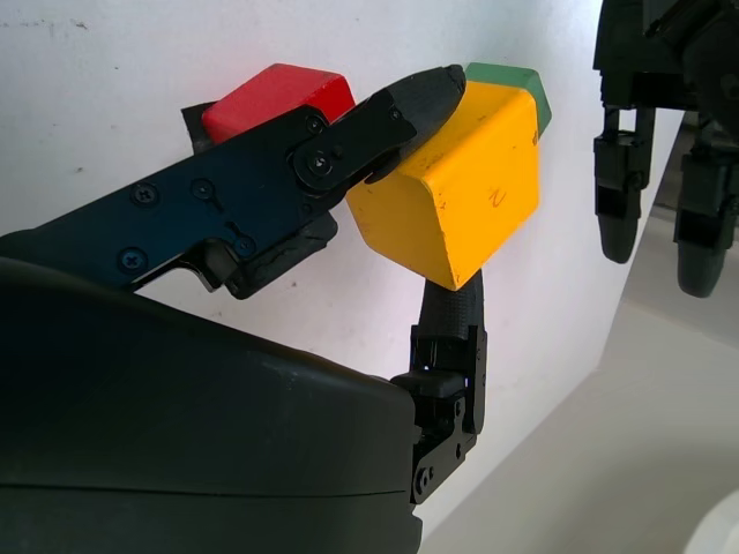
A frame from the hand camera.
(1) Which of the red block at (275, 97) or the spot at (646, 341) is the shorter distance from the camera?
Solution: red block at (275, 97)
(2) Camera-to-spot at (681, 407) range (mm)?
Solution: 1121
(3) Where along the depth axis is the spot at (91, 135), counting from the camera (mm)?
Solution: 171
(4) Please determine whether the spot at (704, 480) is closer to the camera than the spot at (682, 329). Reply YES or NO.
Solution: YES
